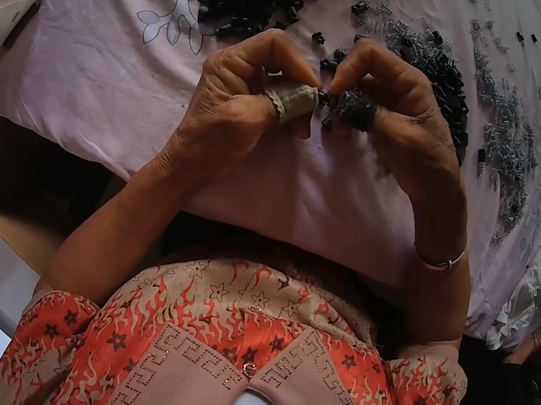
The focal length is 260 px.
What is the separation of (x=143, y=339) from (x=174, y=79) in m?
0.213

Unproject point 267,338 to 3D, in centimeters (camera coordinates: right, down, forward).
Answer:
(0.2, 9.5, 16.9)

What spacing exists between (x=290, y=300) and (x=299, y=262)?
5.0cm

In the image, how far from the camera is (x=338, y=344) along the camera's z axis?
191mm

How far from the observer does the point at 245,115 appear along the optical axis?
0.486ft

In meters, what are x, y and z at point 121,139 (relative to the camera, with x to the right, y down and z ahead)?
(-0.136, -0.061, 0.211)

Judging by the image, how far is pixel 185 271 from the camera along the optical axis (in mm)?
195

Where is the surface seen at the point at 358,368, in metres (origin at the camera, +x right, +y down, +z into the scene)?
(0.079, 0.130, 0.173)

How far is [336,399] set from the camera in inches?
5.59

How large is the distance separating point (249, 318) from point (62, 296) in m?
0.154

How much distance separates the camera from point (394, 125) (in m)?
0.148

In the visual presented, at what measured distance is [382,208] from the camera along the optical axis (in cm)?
24.6

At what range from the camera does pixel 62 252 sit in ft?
0.617

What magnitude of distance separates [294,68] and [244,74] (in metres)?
0.032

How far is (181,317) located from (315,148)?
17.6cm

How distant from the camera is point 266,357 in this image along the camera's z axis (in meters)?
0.164

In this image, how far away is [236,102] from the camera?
14.9cm

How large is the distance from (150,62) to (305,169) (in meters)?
0.171
